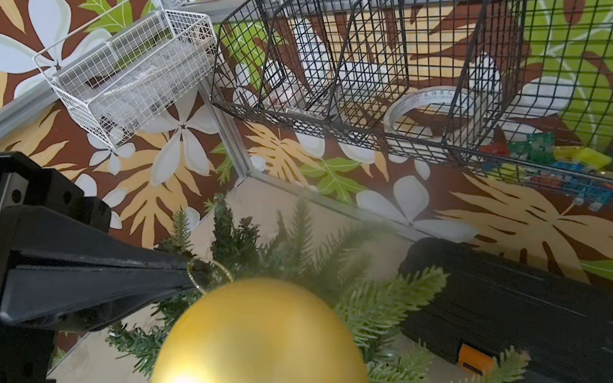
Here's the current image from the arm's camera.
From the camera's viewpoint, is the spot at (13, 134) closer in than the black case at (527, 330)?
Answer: nope
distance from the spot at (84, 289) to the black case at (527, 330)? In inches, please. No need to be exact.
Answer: 18in
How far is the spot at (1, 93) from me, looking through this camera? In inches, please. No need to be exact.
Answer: 19in
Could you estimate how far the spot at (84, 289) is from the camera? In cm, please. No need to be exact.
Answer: 12cm
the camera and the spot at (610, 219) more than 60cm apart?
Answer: nope
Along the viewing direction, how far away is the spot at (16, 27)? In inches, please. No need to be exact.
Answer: 19in
